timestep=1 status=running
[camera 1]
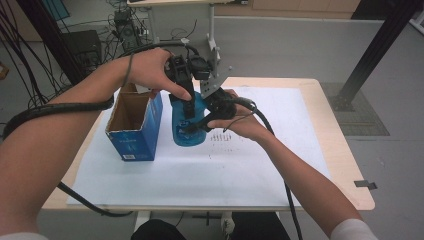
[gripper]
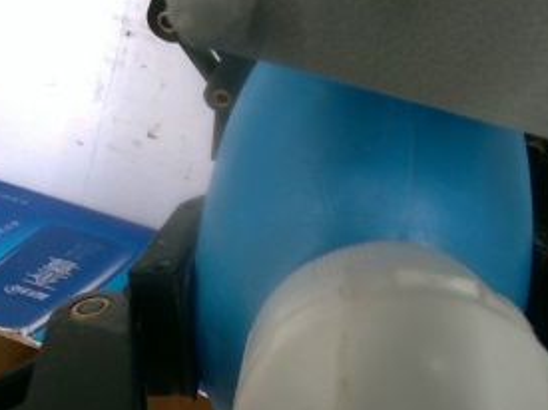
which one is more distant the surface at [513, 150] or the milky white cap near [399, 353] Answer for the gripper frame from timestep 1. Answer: surface at [513, 150]
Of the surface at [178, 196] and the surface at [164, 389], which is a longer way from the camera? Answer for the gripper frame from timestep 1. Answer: surface at [178, 196]
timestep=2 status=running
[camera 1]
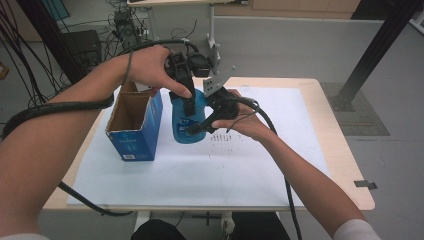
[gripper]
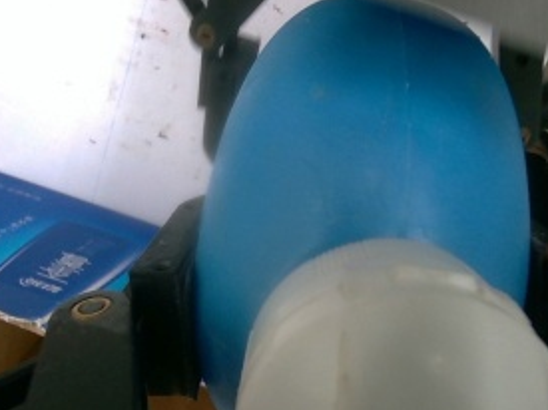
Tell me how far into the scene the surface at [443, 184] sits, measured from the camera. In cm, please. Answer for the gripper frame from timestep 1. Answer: 6.8
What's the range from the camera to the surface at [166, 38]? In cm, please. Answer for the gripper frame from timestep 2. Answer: 33.2
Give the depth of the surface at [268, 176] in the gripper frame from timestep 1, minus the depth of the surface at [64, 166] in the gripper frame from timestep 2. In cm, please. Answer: -29.4
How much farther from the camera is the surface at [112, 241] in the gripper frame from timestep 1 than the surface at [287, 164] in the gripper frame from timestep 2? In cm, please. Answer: 25.6
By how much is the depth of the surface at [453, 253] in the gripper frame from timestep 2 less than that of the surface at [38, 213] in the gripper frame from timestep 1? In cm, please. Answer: 26.3
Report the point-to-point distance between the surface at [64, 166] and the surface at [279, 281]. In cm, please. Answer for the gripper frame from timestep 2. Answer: 34.8
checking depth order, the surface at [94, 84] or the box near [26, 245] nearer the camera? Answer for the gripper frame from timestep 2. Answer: box near [26, 245]
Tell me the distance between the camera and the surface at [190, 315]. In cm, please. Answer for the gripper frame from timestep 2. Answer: 8.0
